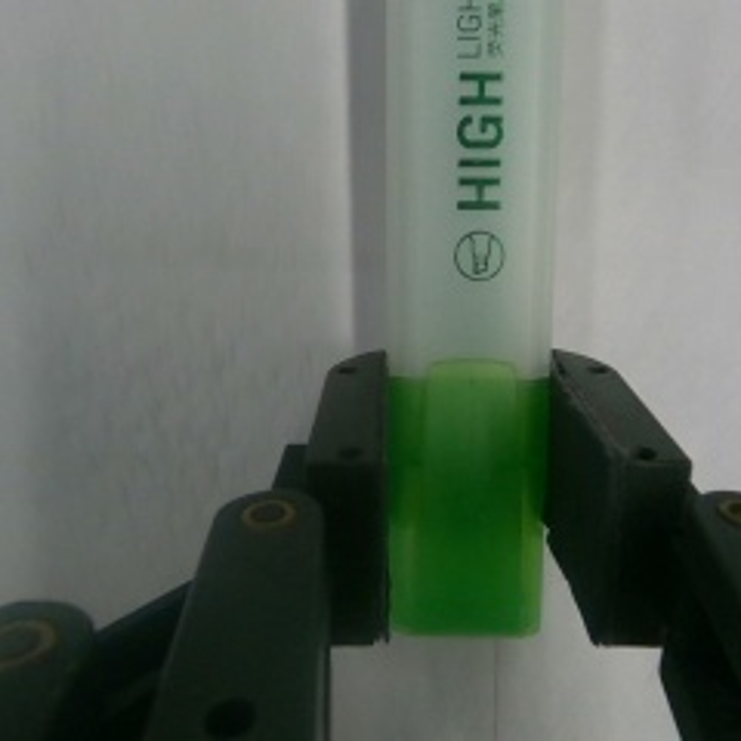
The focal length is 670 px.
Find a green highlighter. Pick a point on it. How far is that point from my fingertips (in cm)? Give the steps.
Where the fingertips would meet: at (459, 409), depth: about 11.2 cm
Green highlighter: at (473, 47), depth: about 7.6 cm
Forward = object depth - fingertip depth = 7.6 - 11.2 = -3.6 cm
Right of the fingertips: about -0.1 cm
Down from the fingertips: about -4.3 cm
Straight-line distance = sqrt(forward^2 + right^2 + down^2) = sqrt((-3.6)^2 + (-0.1)^2 + (-4.3)^2) = 5.6 cm
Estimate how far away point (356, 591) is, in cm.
7.3
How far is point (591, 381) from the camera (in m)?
0.086
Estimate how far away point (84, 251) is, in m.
0.112
